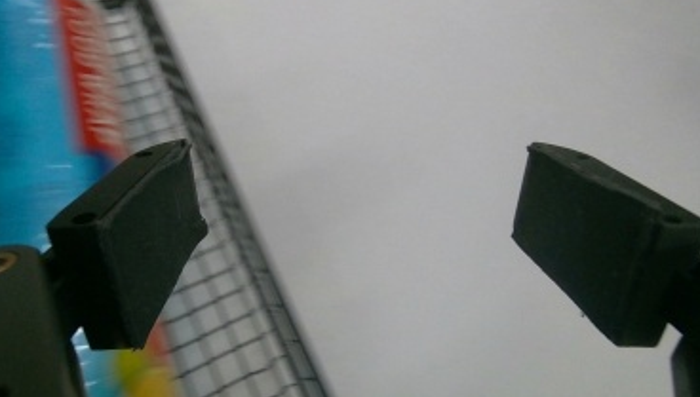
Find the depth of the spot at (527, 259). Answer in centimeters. 24.9 centimeters.
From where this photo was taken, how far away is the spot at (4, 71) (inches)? 6.3 inches.
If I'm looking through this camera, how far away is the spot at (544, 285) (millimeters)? 244 millimeters.
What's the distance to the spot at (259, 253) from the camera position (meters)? 0.216 meters.
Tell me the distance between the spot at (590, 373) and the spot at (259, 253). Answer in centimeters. 19.1 centimeters.
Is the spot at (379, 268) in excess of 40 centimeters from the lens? No.
